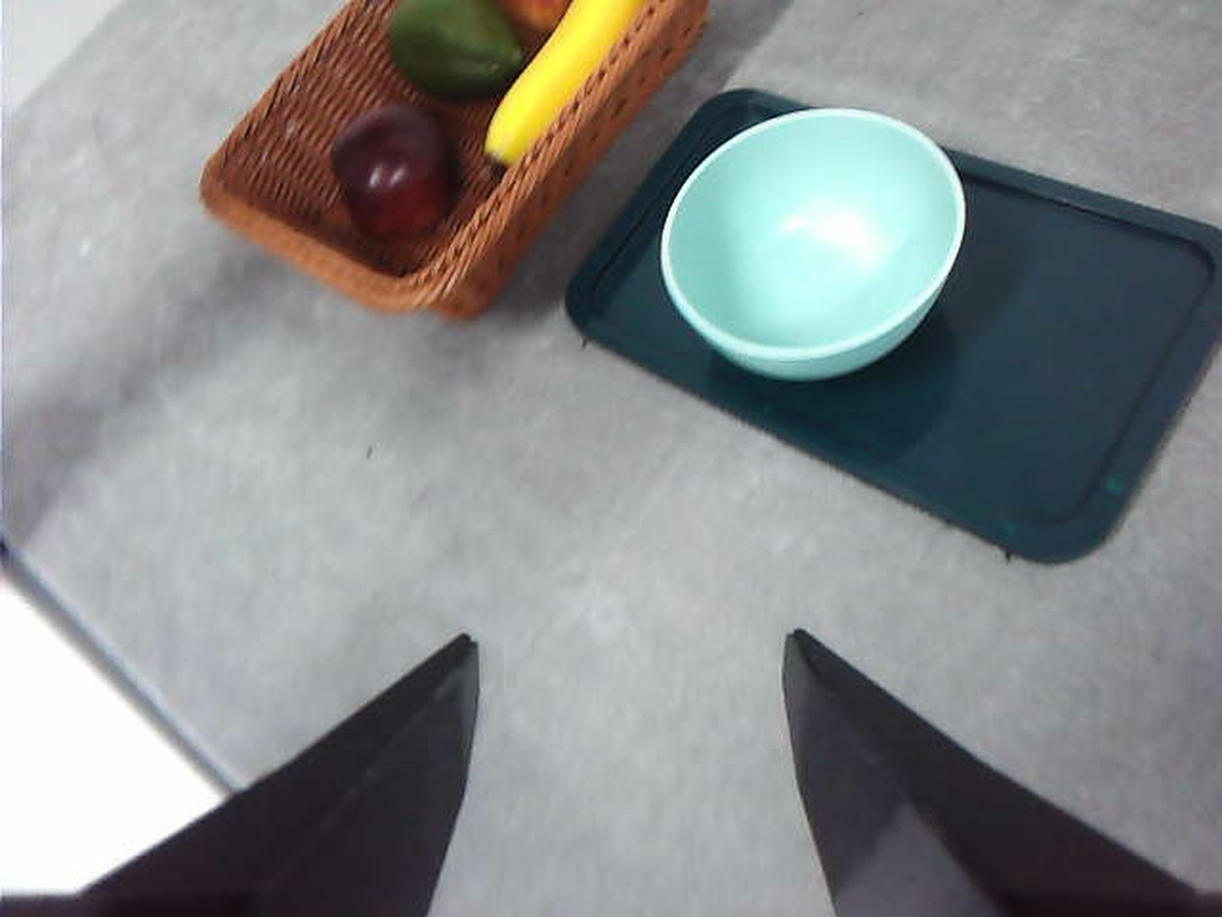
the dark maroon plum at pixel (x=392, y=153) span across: 0.06 metres
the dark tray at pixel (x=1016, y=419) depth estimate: 0.35 metres
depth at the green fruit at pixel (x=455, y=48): 0.47 metres
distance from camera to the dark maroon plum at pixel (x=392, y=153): 0.44 metres
